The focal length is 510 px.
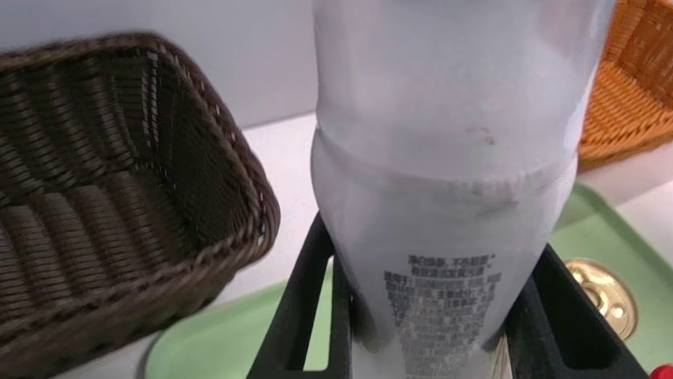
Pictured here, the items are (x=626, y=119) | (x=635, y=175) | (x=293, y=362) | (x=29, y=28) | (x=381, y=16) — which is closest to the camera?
(x=381, y=16)

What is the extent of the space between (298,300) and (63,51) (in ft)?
0.95

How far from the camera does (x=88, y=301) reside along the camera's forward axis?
0.772 ft

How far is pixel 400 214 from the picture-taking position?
101 millimetres

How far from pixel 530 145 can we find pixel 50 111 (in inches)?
13.51

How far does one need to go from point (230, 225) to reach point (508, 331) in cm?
21.2

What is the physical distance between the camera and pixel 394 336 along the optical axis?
0.400 feet

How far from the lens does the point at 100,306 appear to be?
0.23m

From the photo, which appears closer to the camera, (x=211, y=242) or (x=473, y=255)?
(x=473, y=255)

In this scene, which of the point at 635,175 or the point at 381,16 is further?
the point at 635,175

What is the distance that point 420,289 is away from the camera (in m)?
0.11

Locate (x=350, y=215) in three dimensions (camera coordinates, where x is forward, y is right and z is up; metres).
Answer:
(0.109, 0.003, -0.006)

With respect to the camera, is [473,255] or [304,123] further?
[304,123]

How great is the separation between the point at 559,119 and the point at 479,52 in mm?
21

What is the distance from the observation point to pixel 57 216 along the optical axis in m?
0.37

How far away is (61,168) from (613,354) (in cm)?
37.6

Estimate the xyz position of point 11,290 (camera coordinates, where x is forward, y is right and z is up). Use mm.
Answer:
(334, -205, -65)

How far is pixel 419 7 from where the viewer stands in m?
0.09

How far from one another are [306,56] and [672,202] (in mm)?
364

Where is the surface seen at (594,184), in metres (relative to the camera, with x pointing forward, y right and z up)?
(0.464, 0.245, 0.005)

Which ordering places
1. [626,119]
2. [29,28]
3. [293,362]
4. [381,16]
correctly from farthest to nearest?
[626,119]
[29,28]
[293,362]
[381,16]

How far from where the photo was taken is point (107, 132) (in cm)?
37.8

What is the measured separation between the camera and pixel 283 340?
0.366 feet
